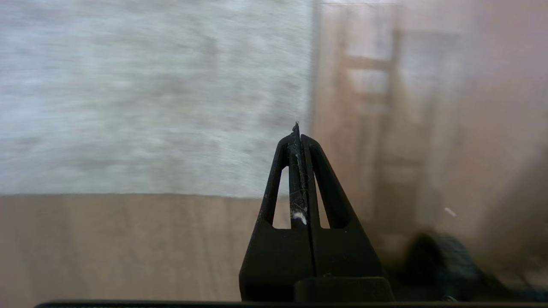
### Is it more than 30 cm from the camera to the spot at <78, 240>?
yes

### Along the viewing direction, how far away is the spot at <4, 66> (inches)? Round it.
18 in

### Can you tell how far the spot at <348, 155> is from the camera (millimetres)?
531 mm

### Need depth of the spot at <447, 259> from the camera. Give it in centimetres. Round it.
48 cm

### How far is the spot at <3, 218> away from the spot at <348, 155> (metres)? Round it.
0.72 m

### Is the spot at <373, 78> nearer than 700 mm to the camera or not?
yes

